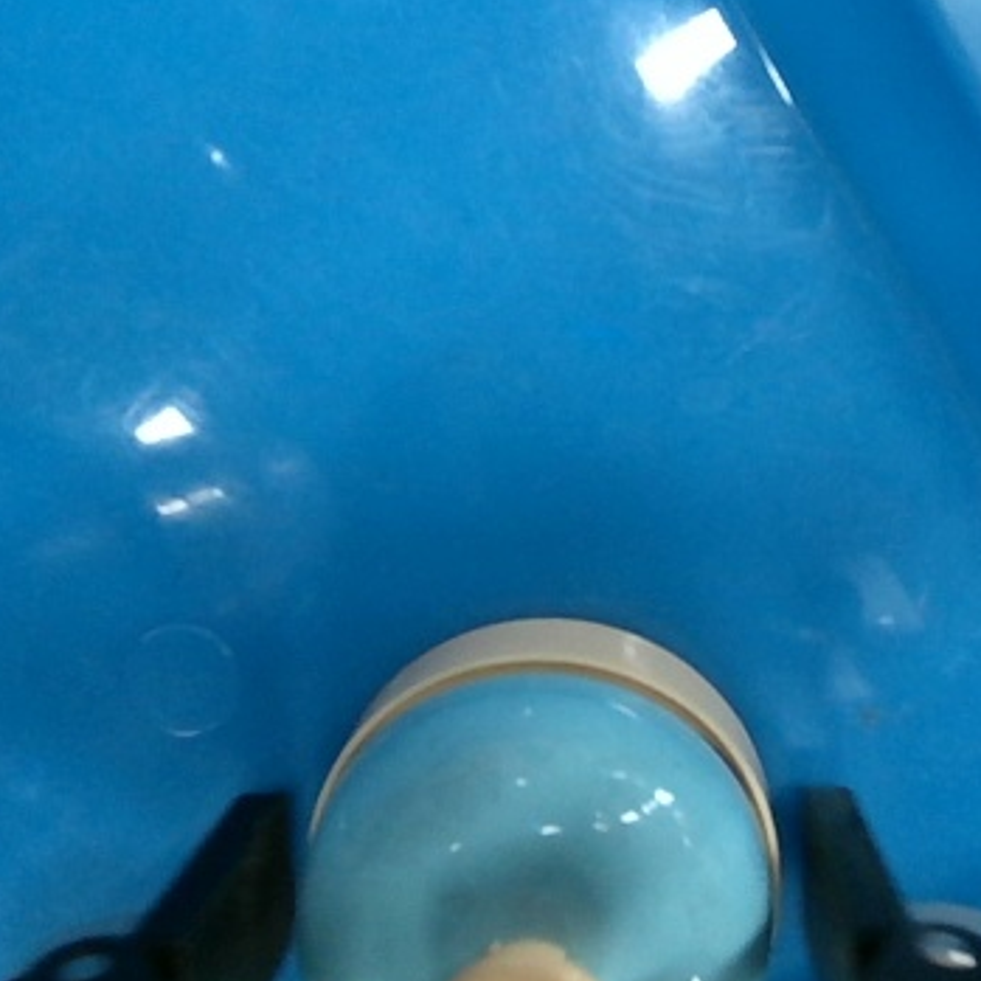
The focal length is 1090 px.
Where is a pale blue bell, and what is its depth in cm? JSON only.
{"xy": [538, 878], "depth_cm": 12.2}
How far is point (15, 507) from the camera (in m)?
0.15
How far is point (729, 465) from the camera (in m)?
0.15
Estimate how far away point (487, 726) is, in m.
0.13
